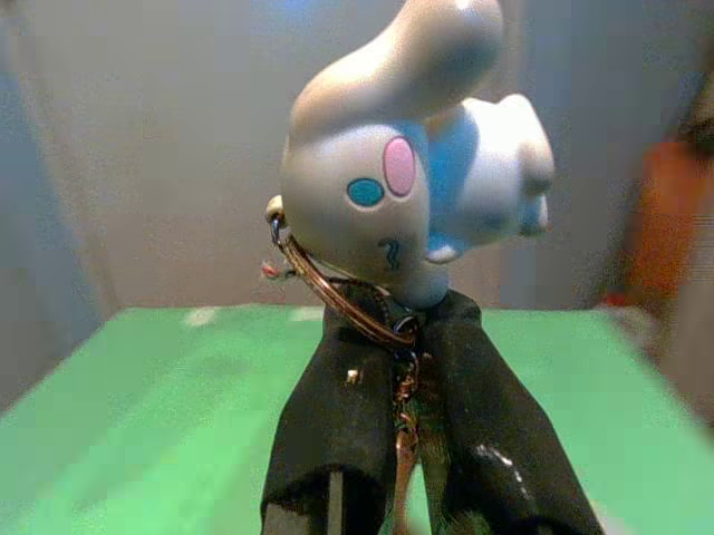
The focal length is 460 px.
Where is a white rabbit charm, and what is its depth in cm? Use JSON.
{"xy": [406, 155], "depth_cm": 7.2}
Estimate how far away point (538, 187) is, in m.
0.09
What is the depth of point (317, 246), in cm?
7.6
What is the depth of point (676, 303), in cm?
82.2
